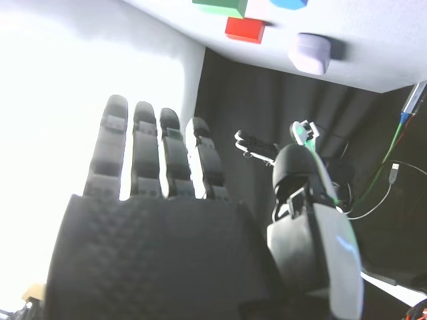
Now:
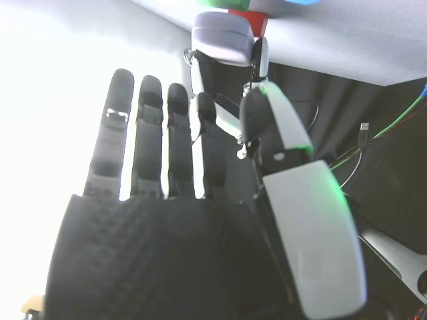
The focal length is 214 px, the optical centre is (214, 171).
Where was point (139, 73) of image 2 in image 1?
[143, 77]
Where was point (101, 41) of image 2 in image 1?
[108, 45]
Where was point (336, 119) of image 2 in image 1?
[334, 125]
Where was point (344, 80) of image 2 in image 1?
[341, 87]
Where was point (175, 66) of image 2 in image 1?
[177, 72]
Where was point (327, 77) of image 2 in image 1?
[326, 84]
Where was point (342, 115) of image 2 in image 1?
[340, 121]
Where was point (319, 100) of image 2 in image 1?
[317, 106]
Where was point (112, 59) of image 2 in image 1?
[118, 63]
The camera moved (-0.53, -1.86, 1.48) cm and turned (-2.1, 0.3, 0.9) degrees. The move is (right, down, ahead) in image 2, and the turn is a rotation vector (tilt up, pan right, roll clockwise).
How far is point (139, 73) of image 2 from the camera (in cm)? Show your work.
In image 1: (143, 77)
Lens distortion: small
Without the rotation = (143, 77) rotated by (2.1, -0.3, -0.9) degrees = (139, 68)
Disparity in y = 68 − 73 = -5 px, too small to triangulate
Depth ≈ 52.7 cm
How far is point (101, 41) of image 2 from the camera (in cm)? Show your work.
In image 1: (108, 45)
Lens distortion: too large to triangulate
Depth ≈ 43.8 cm
